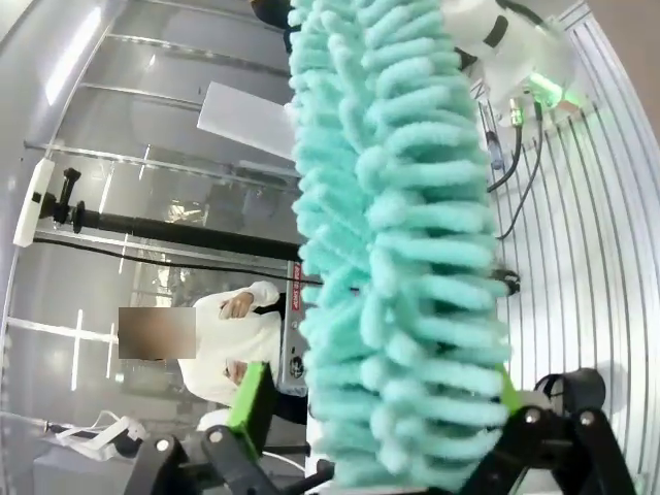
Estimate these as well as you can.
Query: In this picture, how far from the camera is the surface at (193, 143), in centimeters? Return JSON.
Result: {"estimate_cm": 300.0}
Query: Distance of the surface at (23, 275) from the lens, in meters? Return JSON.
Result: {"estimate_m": 2.338}
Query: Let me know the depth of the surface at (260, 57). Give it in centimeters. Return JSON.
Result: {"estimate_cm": 332.9}
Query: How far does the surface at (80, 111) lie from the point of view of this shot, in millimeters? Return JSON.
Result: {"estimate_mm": 2616}
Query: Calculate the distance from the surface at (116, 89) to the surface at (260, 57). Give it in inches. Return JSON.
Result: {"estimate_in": 56.4}
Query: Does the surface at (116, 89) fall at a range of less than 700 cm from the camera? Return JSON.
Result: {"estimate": true}
